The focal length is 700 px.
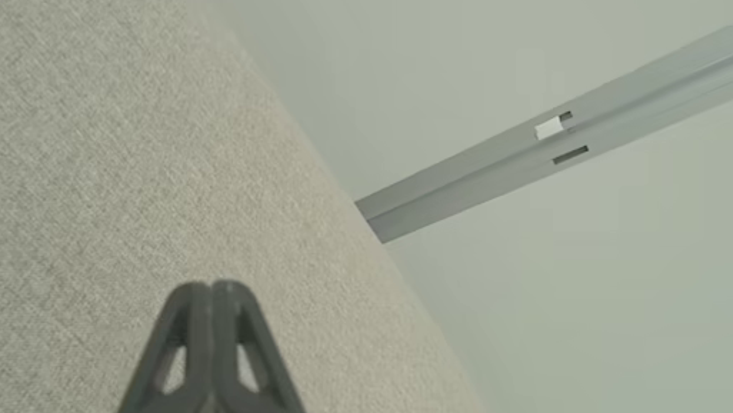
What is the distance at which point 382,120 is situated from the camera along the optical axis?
2.575ft

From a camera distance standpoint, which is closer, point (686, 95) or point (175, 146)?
point (175, 146)

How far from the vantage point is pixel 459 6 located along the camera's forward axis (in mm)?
724

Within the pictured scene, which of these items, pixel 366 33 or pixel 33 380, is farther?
pixel 366 33

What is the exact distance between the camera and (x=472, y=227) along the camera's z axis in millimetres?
869

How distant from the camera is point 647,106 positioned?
78.7cm

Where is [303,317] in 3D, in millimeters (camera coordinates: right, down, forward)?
(-28, 51, 322)

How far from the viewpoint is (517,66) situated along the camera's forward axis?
29.85 inches

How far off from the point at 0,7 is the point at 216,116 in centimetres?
13.0

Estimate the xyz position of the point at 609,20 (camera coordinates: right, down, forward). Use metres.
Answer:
(0.221, -0.174, 0.740)

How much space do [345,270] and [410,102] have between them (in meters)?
0.404

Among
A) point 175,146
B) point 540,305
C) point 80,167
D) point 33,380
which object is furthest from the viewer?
point 540,305

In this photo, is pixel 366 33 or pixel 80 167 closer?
pixel 80 167

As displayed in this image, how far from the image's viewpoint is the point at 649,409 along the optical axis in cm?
101.7

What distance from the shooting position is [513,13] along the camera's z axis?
2.396ft

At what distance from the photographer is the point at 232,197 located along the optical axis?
0.311 m

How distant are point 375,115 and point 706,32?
310 mm

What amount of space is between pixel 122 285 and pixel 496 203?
0.674 meters

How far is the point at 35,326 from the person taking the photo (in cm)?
17.5

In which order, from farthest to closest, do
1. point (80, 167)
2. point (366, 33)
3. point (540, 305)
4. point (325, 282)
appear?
1. point (540, 305)
2. point (366, 33)
3. point (325, 282)
4. point (80, 167)

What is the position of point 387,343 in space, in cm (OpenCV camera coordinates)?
(1.2, 7.8, 41.1)

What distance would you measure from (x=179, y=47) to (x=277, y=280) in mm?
124

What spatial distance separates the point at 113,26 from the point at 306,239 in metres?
0.146
